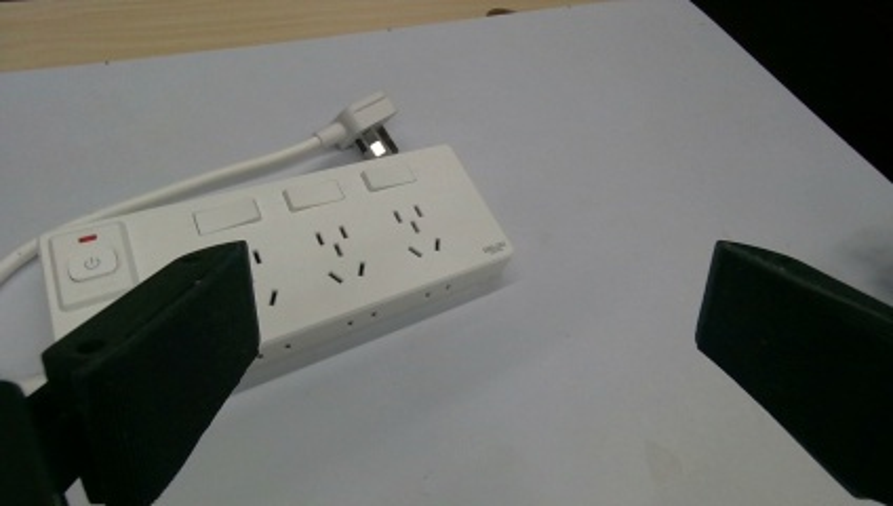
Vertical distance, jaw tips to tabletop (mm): 137
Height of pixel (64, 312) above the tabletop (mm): 23
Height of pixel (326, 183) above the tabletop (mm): 25
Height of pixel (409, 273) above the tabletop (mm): 24
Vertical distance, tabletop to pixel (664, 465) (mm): 0
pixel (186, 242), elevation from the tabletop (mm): 24
